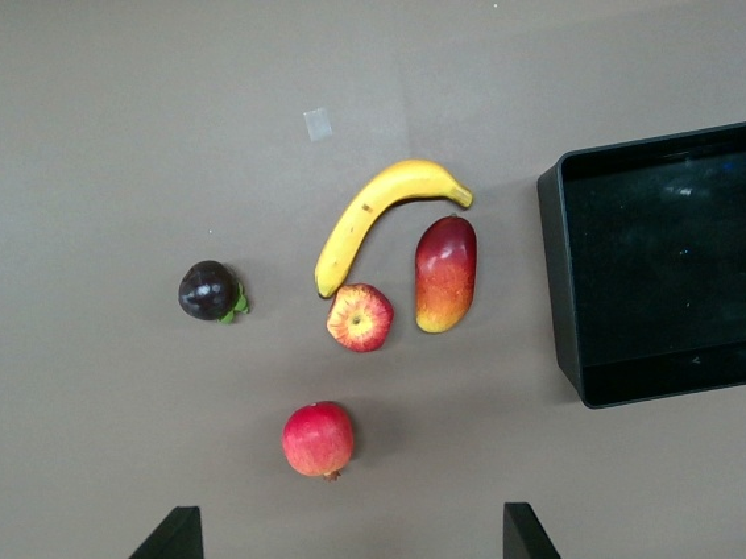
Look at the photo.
The separation between the fingertips and the pomegranate @ (319, 429) measures 381 millimeters.
The remaining forward travel before the fingers are even with the banana is 362 millimeters.
To line the gripper up with the banana, it needs to move 30 millimeters right.
Measured from the fingertips, the apple @ (360, 317) is 358 millimeters away.
